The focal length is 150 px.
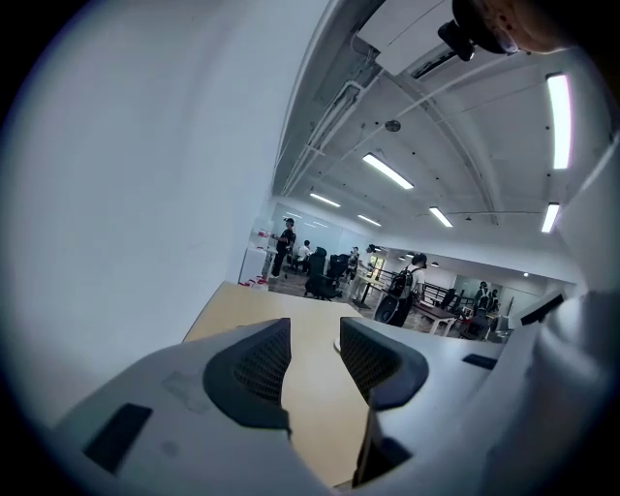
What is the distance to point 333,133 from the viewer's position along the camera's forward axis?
1.702m

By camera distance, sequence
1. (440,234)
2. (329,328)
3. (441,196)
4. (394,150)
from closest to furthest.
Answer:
(329,328)
(394,150)
(441,196)
(440,234)

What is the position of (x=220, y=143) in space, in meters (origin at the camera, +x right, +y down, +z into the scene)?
(-0.230, -0.263, 0.292)

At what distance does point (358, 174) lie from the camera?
3.809 m

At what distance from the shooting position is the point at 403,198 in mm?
3988

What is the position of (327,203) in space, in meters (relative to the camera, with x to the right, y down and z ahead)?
(0.572, -1.435, 4.738)

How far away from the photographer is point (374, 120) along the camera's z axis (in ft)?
6.276

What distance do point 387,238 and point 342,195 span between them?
7.200ft

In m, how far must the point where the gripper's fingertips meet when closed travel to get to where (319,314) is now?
0.841

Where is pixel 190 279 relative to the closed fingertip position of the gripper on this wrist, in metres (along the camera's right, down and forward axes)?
(-0.370, 0.045, 0.253)

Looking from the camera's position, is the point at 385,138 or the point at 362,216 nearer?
the point at 385,138

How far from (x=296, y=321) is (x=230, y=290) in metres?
0.440

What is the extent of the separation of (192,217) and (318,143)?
2527mm

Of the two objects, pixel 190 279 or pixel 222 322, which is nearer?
pixel 190 279

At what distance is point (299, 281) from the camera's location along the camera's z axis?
13.611 ft

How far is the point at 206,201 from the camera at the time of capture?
353 mm

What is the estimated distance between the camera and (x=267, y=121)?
1.985 feet

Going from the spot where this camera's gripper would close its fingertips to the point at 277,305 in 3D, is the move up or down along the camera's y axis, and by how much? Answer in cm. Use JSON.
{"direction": "down", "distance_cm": 29.4}

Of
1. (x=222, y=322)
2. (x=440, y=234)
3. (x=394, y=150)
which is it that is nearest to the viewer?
(x=222, y=322)

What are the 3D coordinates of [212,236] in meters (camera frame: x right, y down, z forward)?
(-0.367, -0.038, 0.488)

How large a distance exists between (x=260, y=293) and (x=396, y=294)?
1894mm

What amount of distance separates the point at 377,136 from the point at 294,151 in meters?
2.022

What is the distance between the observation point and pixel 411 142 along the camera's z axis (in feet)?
6.689

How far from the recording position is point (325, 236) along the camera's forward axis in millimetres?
4769

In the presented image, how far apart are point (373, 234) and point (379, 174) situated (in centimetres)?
207.5

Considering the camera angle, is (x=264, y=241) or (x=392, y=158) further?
(x=392, y=158)

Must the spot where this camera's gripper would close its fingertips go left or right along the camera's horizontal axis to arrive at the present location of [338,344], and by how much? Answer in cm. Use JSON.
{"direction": "right", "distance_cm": 11.7}
